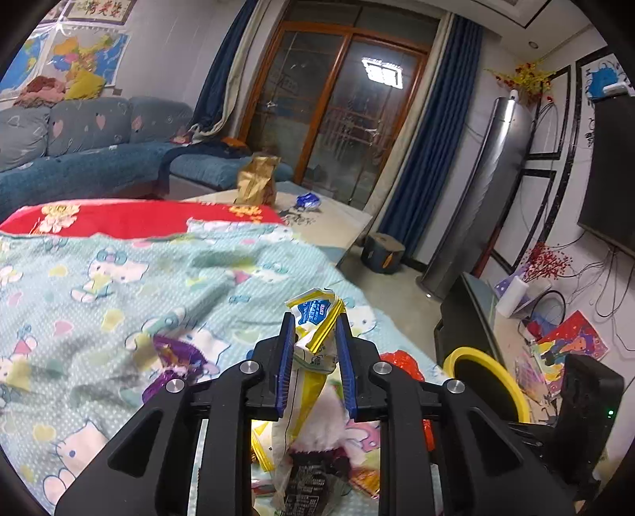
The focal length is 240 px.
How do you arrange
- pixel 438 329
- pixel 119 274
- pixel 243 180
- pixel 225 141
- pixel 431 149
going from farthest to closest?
pixel 225 141 → pixel 431 149 → pixel 438 329 → pixel 243 180 → pixel 119 274

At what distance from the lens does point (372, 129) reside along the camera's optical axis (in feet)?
7.031

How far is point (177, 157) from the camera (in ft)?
5.384

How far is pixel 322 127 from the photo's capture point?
227.2 cm

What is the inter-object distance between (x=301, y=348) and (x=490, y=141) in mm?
2046

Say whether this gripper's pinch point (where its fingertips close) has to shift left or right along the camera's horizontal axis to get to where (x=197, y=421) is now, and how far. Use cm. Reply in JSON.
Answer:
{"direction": "left", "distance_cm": 3.8}

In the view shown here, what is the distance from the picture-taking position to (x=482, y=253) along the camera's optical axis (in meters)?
1.666

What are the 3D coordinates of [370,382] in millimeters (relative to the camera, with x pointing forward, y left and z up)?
(74, -19, -41)

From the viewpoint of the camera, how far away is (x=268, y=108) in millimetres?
2305

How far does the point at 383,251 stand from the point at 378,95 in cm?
159.1

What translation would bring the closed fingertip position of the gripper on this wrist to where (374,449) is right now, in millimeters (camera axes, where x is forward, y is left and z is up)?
(47, -57, -147)

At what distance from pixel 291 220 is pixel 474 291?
3.194ft

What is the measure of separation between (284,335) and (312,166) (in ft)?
8.475

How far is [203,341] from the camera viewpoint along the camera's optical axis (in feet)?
0.775

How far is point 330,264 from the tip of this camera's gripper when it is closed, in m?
0.335

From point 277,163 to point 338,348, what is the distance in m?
1.042

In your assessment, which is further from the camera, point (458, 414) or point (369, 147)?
point (369, 147)

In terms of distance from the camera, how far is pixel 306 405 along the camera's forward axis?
11.8 cm

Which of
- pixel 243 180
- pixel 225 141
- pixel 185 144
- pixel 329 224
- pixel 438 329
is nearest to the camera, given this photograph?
pixel 243 180

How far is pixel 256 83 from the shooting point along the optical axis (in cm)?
213.5

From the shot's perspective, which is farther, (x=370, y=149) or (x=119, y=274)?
(x=370, y=149)

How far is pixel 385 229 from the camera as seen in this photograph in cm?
209.3

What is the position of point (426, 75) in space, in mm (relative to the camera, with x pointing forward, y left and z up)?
(1472, -946, 1583)

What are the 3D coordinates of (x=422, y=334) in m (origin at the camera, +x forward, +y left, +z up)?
(1.358, -0.662, -0.457)

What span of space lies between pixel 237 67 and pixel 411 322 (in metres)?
2.884

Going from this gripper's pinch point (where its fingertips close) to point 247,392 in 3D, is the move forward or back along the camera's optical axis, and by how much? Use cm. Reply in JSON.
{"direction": "back", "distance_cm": 6.3}

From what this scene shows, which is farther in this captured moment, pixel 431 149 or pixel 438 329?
pixel 431 149
